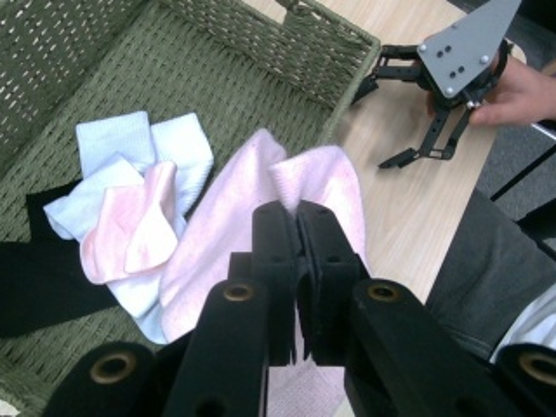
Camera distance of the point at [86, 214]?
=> About 317 mm.
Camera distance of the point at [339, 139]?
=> About 423 mm.
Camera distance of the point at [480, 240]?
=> About 512 mm.
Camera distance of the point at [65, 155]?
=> About 350 mm.
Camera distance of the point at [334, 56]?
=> About 352 mm.
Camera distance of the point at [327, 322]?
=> About 82 mm.
